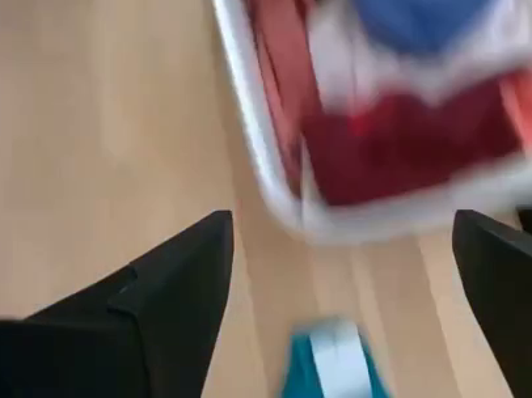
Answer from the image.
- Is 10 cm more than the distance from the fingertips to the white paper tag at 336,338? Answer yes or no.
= no
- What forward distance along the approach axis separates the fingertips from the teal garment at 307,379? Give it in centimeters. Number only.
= 14.1
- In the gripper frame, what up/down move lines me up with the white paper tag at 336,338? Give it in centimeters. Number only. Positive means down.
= 18.5
